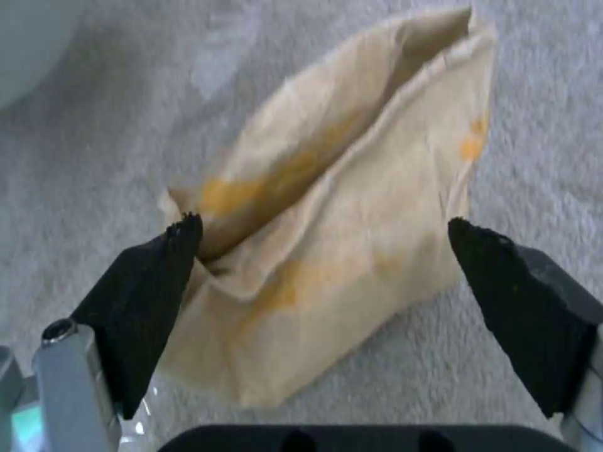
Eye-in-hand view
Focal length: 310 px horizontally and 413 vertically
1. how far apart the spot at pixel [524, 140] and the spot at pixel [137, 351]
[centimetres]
22.0 centimetres
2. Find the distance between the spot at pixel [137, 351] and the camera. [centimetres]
8.0 centimetres
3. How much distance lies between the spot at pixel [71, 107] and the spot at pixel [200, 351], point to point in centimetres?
24.0 centimetres
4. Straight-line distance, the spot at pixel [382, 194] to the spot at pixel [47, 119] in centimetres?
29.2 centimetres
